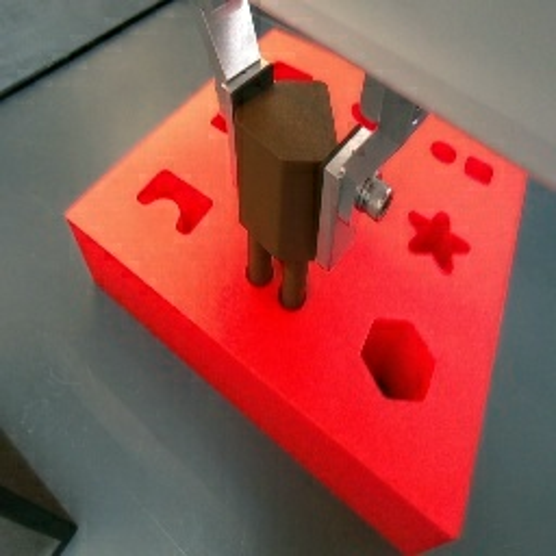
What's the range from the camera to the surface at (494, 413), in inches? Looks like 8.1 inches.
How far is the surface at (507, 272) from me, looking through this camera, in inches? That's 7.5 inches.
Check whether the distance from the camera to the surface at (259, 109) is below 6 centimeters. nope
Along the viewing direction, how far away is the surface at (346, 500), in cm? The surface at (346, 500) sits about 17.3 centimeters away.
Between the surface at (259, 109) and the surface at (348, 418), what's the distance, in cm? Roughly 10.3 centimeters.
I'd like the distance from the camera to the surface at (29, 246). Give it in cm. It's roughly 24.2 centimeters from the lens.
